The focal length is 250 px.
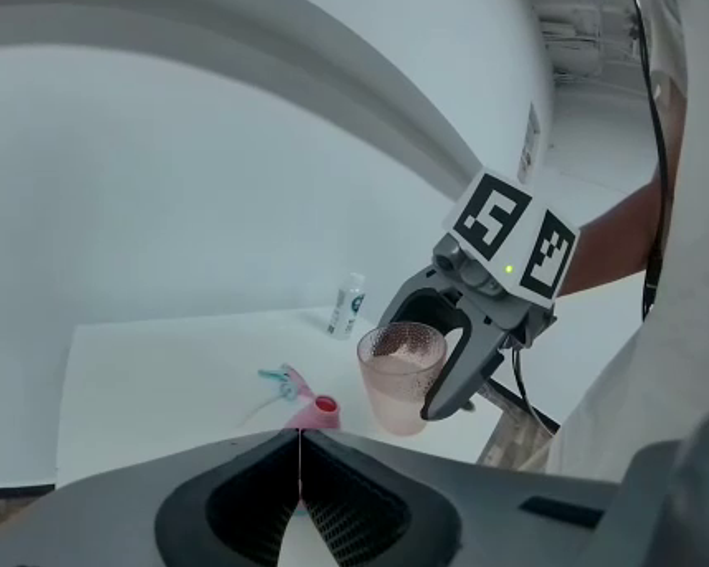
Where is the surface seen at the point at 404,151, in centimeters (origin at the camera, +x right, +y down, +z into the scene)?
(20.3, -50.9, 93.4)

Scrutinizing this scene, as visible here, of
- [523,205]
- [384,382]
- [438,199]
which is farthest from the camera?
[438,199]

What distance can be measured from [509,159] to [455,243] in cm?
159.5

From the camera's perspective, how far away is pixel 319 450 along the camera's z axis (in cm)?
8.6

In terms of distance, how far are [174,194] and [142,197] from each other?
0.226ft

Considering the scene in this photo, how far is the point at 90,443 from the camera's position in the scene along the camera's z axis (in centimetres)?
16.0

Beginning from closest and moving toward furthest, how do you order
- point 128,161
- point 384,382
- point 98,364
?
point 384,382, point 98,364, point 128,161

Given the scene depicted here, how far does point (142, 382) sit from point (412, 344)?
15.99 inches

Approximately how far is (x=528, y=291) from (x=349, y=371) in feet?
1.433

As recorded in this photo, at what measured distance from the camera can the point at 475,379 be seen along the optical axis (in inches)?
7.32

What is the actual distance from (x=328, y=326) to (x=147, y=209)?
21.76 inches

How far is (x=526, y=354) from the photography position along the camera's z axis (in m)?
2.159

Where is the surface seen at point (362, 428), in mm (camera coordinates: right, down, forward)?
(22, 243, 382)

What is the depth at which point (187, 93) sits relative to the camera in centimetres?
39.1

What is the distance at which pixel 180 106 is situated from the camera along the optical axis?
1.284 feet

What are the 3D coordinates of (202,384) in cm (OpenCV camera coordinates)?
(-25.0, 16.9, 34.4)

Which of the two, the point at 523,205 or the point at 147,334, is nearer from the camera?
the point at 523,205

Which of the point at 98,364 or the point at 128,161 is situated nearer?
the point at 98,364

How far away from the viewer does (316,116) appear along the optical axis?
633 mm

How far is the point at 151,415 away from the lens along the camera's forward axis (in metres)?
0.245

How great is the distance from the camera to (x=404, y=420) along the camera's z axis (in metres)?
0.208

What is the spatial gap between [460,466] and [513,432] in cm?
239.3

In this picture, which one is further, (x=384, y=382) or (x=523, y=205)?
(x=384, y=382)
